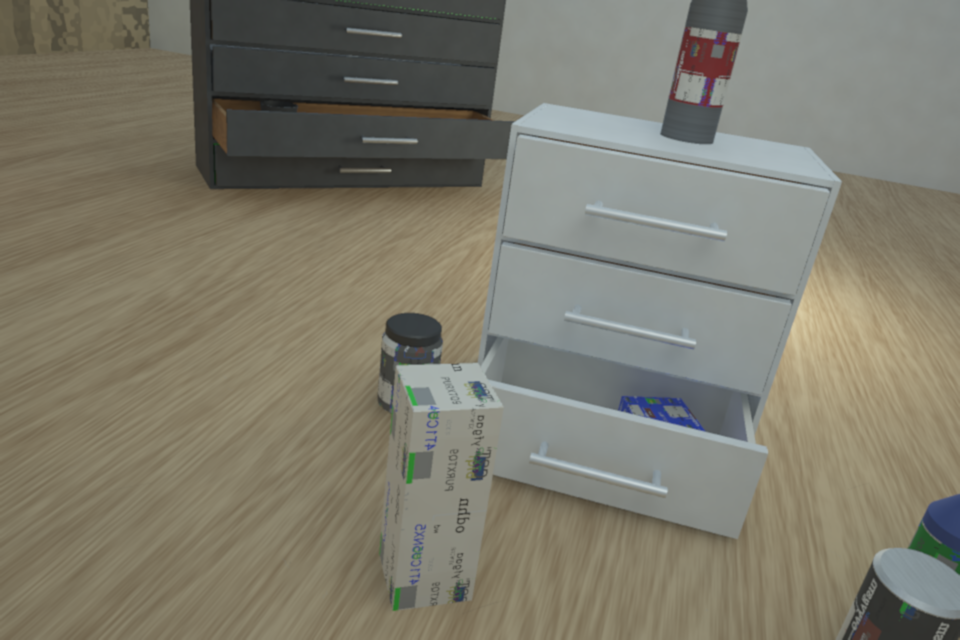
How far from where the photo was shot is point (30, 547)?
2.064 feet

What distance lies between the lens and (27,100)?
218.8cm

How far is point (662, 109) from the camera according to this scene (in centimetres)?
298.2

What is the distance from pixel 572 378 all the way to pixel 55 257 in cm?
87.0

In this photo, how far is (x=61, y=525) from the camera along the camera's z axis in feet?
2.154

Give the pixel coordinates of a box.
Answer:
[437, 482]

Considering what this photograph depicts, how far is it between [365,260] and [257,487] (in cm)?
67.3

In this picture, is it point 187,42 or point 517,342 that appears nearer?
point 517,342

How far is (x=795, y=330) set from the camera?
4.286ft

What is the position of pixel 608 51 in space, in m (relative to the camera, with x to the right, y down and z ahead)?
(0.527, -1.102, 2.961)

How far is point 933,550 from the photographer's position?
67.6cm

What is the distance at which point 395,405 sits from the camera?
1.949 ft

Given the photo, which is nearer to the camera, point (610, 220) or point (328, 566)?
point (328, 566)

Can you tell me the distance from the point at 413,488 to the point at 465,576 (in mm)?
114

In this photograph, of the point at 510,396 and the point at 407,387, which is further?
the point at 510,396

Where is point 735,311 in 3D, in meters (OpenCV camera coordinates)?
(0.269, -0.009, 0.759)

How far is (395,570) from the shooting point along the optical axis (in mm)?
602

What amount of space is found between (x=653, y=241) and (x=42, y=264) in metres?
0.966
